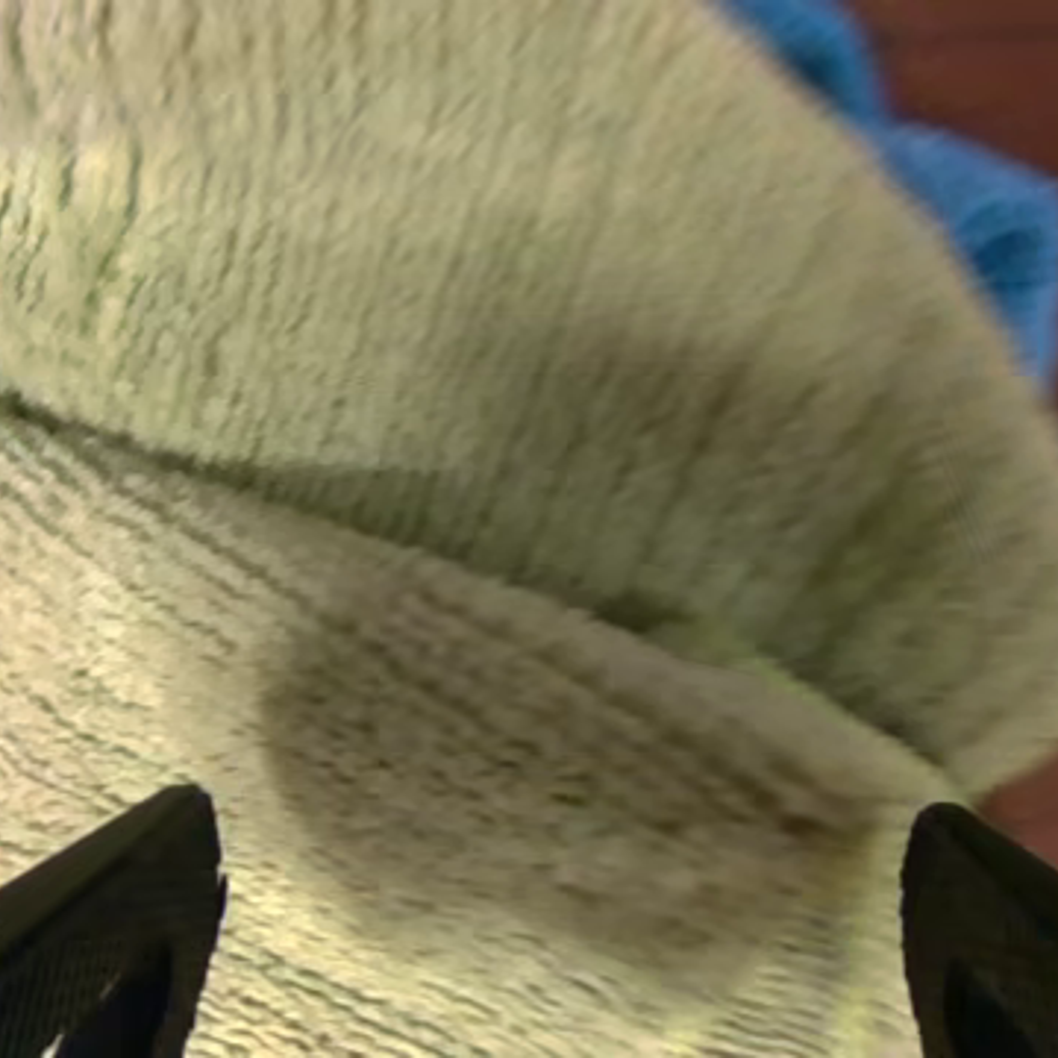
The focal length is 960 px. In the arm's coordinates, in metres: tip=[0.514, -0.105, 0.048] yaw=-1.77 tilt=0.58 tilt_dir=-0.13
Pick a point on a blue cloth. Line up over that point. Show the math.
Blue cloth: pixel (1000, 207)
Going straight down, the gripper lands at: (573, 801)
Gap right in the image ≈ 0.055 m
Gap up in the image ≈ 0.080 m
Image right, in the arm's axes = (cos(yaw), sin(yaw)) = (cos(-1.77), sin(-1.77)) = (-0.198, -0.980)
Image up, in the arm's axes = (-sin(yaw), cos(yaw)) = (0.980, -0.198)
Move = gap right × image right + gap up × image up = 0.055 × (-0.198, -0.980) + 0.080 × (0.980, -0.198) = (0.068, -0.070) m
Goal = tip + move = (0.514, -0.105) + (0.068, -0.070) = (0.582, -0.175) m
Length of the move = √(0.068² + (-0.070)²) = 0.098 m
Lined up before the move (within 0.02 m)? 0.098 ≥ 0.02, so no
